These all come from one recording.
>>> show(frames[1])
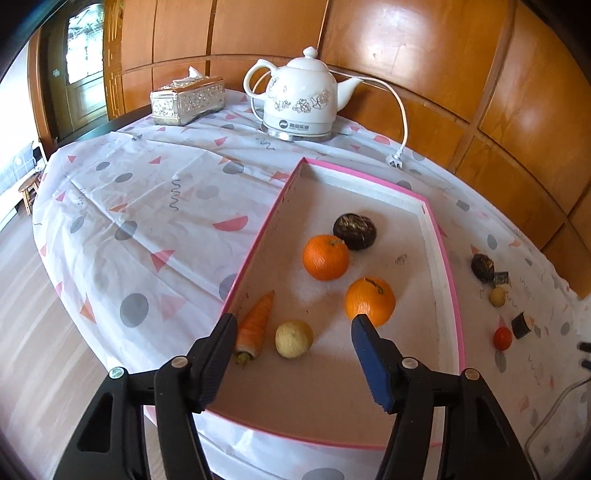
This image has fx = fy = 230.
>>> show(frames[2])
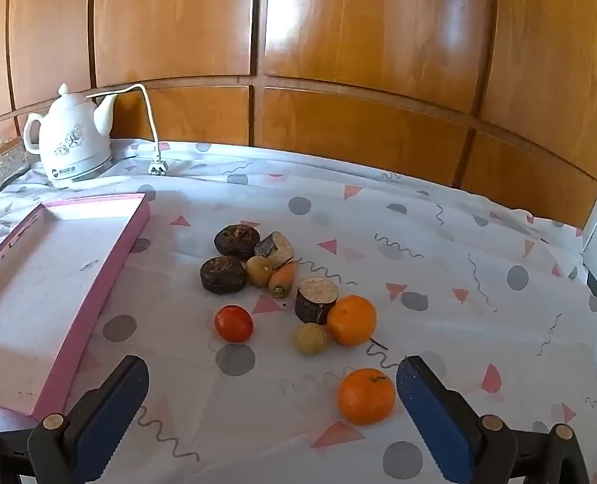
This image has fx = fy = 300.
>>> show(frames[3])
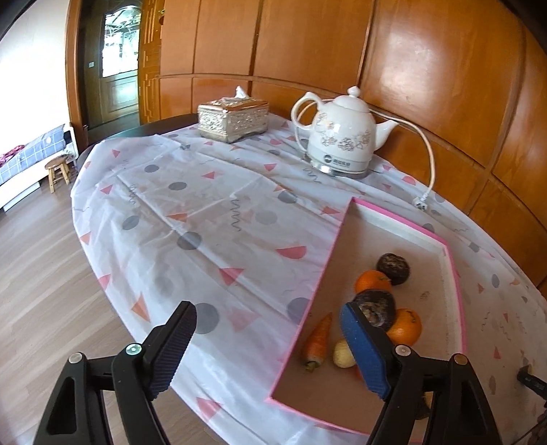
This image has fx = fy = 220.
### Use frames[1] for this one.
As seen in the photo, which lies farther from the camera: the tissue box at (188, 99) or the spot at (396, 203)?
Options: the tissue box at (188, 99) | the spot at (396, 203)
the tissue box at (188, 99)

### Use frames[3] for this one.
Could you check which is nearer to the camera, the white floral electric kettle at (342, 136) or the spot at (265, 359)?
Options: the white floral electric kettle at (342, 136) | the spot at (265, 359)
the spot at (265, 359)

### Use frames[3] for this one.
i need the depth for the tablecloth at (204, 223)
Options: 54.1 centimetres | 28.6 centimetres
28.6 centimetres

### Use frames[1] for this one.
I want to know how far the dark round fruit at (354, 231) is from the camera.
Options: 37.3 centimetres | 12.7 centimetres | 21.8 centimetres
21.8 centimetres

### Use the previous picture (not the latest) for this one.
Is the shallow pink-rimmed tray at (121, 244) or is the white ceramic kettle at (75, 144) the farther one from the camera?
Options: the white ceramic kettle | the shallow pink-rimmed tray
the white ceramic kettle

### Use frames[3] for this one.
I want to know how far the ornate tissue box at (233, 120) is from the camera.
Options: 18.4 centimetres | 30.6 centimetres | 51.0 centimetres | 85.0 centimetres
51.0 centimetres

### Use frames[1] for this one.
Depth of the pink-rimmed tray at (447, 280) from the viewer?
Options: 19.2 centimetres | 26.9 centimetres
19.2 centimetres

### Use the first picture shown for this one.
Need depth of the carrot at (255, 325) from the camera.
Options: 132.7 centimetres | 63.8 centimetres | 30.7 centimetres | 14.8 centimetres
14.8 centimetres

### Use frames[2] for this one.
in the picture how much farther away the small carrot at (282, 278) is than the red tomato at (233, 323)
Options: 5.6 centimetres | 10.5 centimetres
5.6 centimetres

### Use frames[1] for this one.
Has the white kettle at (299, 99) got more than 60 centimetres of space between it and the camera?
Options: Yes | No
No

